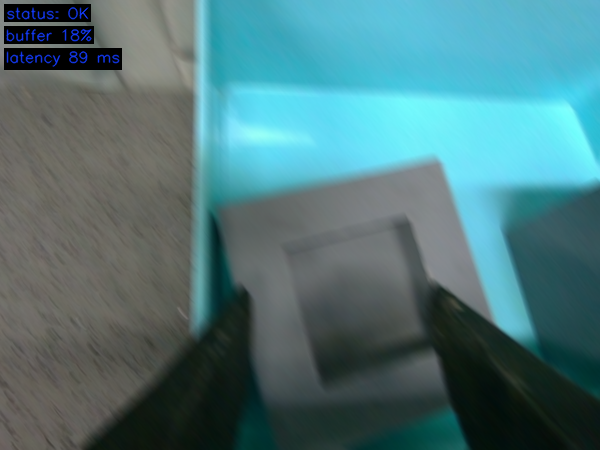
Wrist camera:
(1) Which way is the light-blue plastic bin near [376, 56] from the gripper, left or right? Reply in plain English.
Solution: Right!
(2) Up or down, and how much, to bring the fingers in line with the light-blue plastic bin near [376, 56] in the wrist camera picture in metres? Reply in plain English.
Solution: Move 0.043 m up.
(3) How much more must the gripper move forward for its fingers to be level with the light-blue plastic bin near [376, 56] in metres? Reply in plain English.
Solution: About 0.199 m.
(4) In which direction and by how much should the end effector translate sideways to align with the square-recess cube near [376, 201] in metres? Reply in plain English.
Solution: Looks like 0.022 m to the right.
